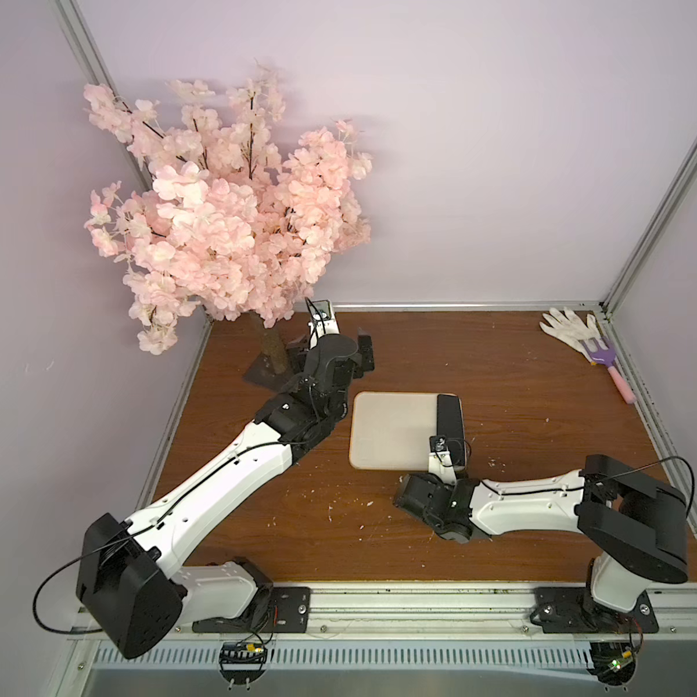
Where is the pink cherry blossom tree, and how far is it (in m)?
(225, 205), 0.558 m
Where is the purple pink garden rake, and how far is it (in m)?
(605, 355), 1.111 m
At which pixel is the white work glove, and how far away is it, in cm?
(566, 328), 117.9 cm
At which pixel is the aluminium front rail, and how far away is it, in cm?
(341, 609), 76.7 cm
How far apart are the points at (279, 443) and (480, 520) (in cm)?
30.3
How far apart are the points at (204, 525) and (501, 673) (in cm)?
57.4
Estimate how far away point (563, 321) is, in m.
1.20
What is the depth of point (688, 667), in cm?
70.2
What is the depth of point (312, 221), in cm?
73.9
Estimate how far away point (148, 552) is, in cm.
40.7
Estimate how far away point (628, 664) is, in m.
0.70
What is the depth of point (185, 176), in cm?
49.4
